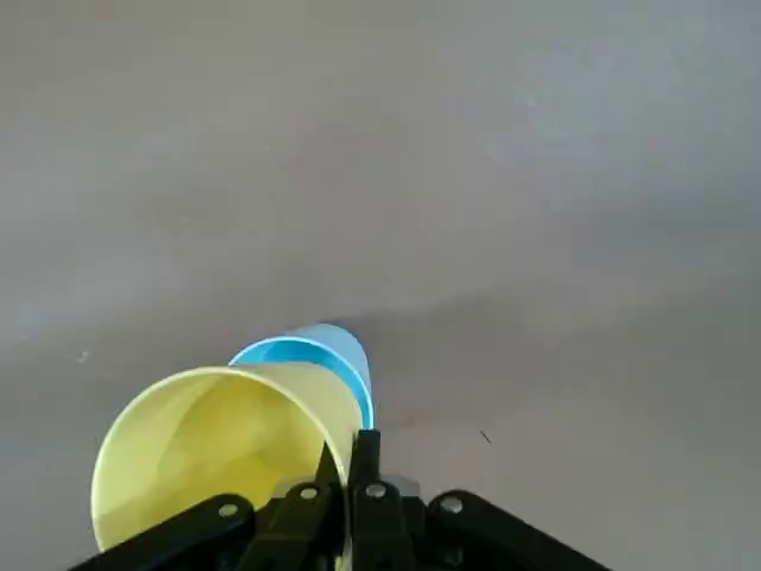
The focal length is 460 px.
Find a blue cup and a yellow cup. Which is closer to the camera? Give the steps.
Blue cup: pixel (326, 345), depth ≈ 22.8 cm
Yellow cup: pixel (212, 431), depth ≈ 18.1 cm
Compare the depths: 18.1 < 22.8
Answer: yellow cup
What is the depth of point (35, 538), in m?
0.33
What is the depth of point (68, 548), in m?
0.33
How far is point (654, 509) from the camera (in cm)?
29.6
